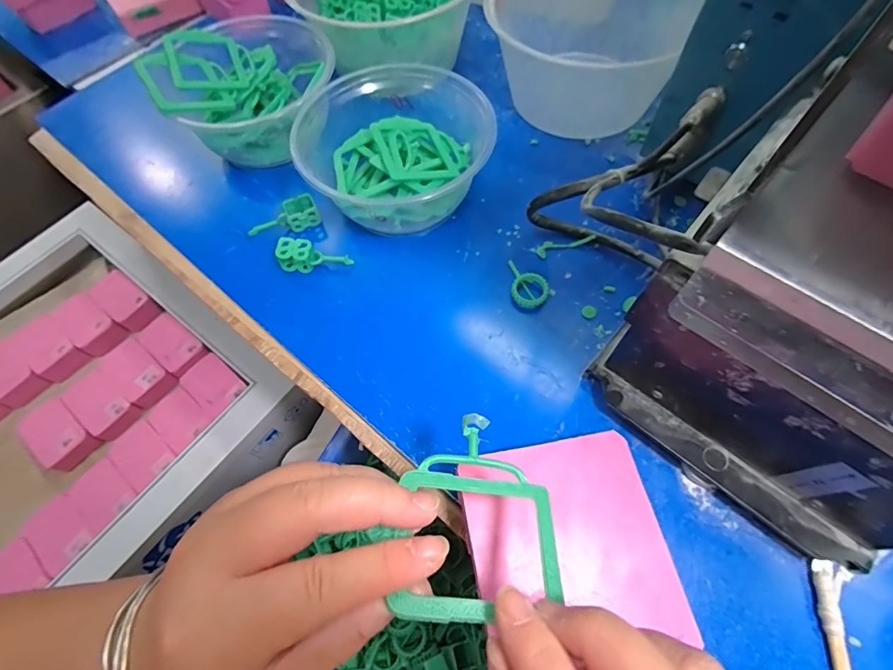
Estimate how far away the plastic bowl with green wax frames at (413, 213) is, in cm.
32.5
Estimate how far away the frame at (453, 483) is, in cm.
16.9
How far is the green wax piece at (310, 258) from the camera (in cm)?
31.4
